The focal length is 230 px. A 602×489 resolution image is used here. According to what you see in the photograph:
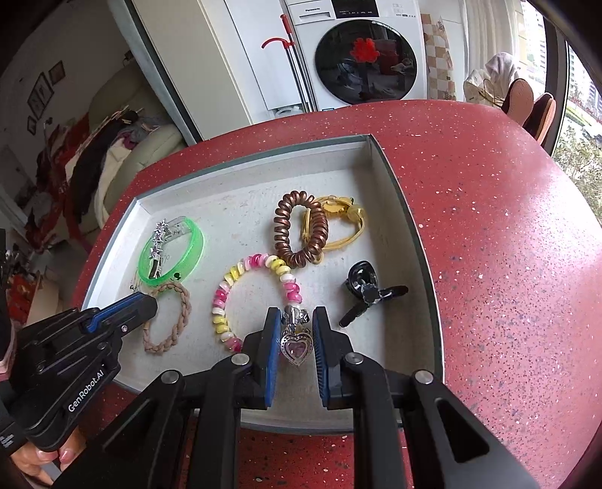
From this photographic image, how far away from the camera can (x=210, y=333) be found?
14.6cm

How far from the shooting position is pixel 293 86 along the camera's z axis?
94.8cm

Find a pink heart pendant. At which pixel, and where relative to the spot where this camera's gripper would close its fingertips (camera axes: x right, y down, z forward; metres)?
(296, 348), offset (0.000, 0.014, -0.009)

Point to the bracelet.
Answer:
(177, 320)

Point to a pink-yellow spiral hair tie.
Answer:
(241,278)

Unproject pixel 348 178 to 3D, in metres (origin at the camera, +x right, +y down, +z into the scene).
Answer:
(0.049, -0.072, 0.198)

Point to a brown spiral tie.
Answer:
[297,230]

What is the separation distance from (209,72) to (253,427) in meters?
1.021

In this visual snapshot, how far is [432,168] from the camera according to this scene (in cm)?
18.5

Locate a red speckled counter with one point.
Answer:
(508, 226)

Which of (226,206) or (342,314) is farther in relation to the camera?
(226,206)

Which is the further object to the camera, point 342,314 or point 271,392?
point 342,314

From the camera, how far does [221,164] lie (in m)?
0.211

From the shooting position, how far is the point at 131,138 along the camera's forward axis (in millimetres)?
774

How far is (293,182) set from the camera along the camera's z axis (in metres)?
0.213

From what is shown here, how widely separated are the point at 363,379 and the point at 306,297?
0.082m

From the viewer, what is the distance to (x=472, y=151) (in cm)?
18.6

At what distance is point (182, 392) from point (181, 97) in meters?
1.090

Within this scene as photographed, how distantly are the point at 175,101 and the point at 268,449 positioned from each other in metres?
1.145

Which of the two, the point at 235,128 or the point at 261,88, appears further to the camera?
the point at 261,88

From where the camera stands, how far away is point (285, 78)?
910 millimetres

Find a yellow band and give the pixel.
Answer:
(350,222)

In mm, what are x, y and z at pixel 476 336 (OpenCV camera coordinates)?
(110, 48, 102)
